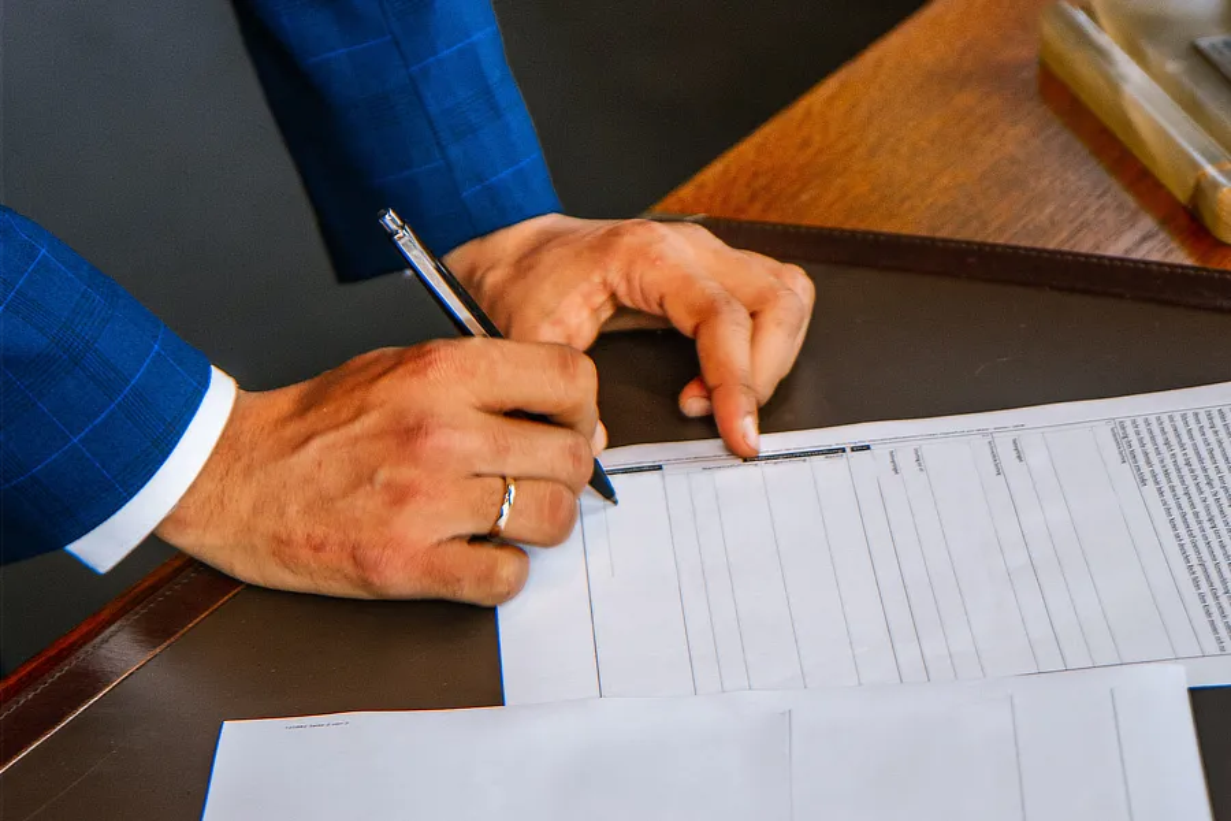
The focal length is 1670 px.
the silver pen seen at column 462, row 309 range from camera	59.1 centimetres.
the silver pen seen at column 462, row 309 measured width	1.0 centimetres.
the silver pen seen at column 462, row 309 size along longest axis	13.0 centimetres.
